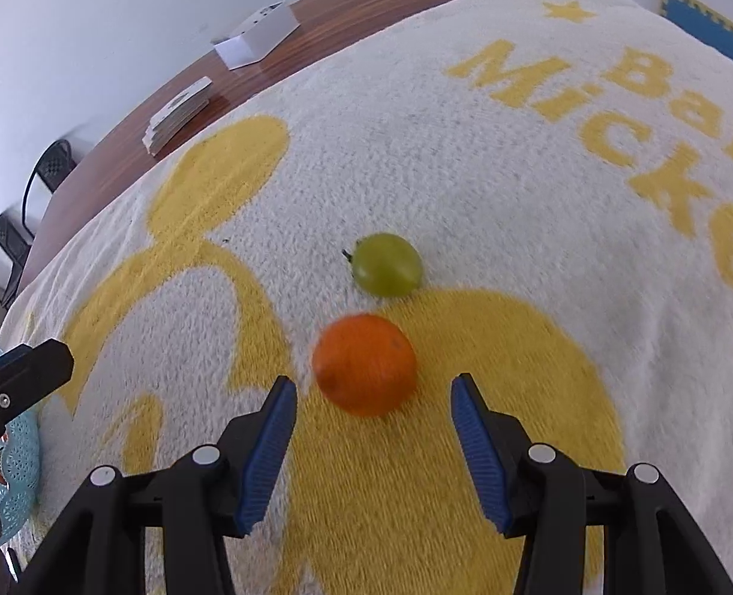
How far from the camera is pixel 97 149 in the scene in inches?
22.28

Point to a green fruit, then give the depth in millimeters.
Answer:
(388,265), 149 millimeters

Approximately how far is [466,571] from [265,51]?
1.763 ft

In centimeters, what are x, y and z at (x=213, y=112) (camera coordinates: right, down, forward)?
(-17.6, -21.1, 36.1)

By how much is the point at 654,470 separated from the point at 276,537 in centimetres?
14.2

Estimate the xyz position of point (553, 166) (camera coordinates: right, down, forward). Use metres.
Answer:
(0.096, -0.067, 0.165)

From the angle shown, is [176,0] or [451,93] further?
[176,0]

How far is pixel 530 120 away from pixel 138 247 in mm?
314

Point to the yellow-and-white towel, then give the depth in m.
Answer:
[498,181], 0.173 m

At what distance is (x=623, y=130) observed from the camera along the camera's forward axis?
157mm

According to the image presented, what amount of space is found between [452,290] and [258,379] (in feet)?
0.327

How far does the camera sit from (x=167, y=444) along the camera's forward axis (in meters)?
0.173

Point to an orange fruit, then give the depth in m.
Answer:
(366,364), 0.120 m

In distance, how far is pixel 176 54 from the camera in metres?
1.359

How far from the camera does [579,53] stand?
19.7cm

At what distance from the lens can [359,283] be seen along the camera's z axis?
156 millimetres

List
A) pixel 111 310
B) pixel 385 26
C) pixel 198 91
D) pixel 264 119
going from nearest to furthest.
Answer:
pixel 111 310
pixel 264 119
pixel 385 26
pixel 198 91

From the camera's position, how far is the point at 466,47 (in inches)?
9.50

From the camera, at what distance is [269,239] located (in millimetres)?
212

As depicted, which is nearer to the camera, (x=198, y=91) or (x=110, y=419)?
(x=110, y=419)
